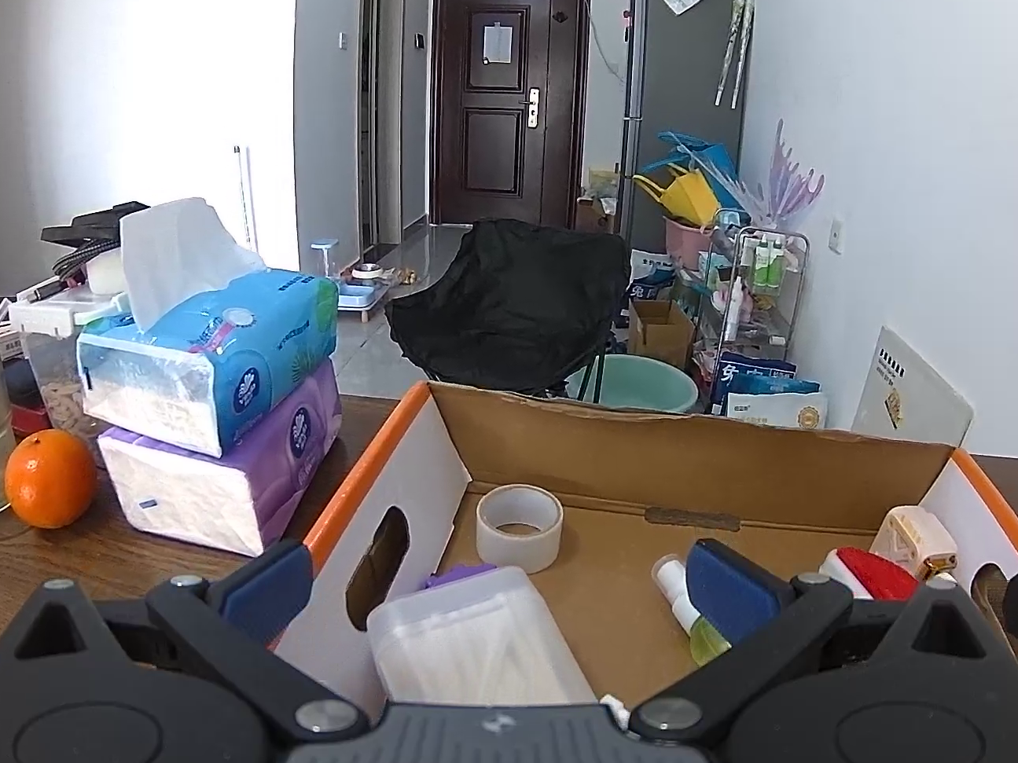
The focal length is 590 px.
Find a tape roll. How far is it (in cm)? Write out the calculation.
Pixel: (519, 516)
Opposite edges: (476, 524), (561, 532)
Size in the image = sqrt((561 - 476)^2 + (532 - 524)^2) = 85 px
True size ≈ 4.1 cm
Distance = focal length * true size / size in the image = 590 * 4.1 / 85 = 28.5 cm
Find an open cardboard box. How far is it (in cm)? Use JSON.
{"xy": [700, 442], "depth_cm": 30.1}
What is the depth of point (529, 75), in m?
3.815
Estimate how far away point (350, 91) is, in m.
2.733
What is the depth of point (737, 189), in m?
1.868
